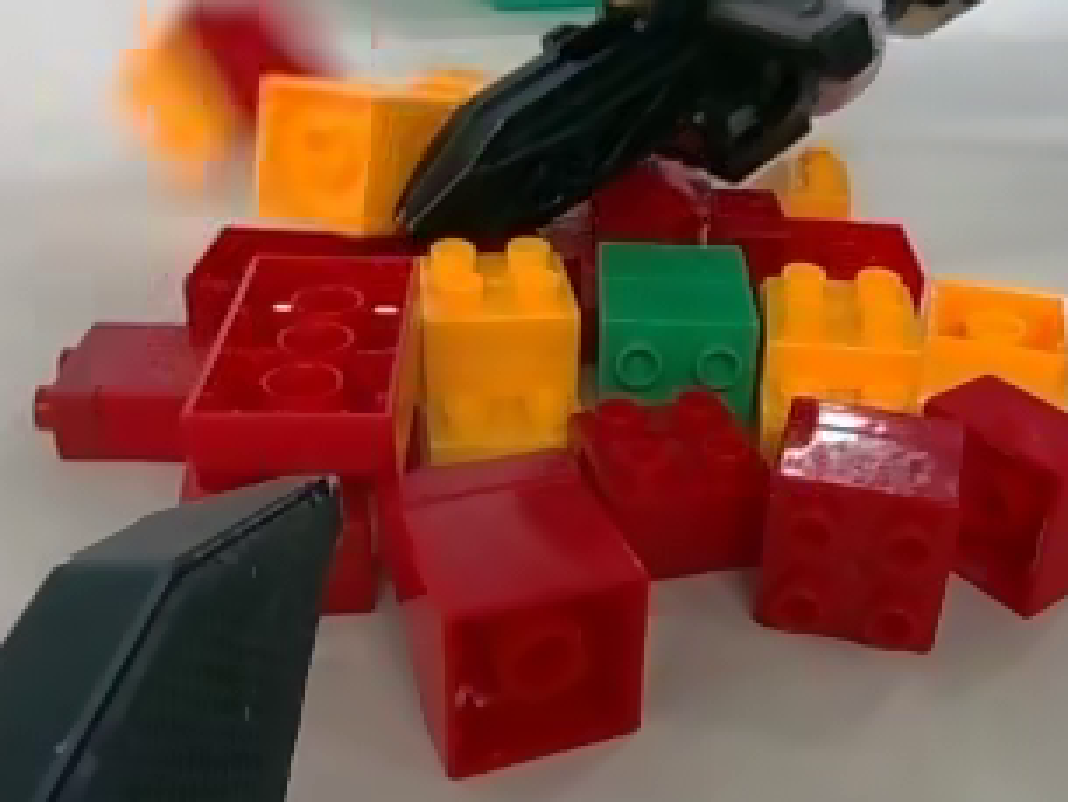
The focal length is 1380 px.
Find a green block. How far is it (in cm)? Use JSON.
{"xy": [681, 320], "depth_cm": 24.9}
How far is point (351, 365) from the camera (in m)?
0.212
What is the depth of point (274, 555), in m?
0.090
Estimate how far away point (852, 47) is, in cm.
29.2
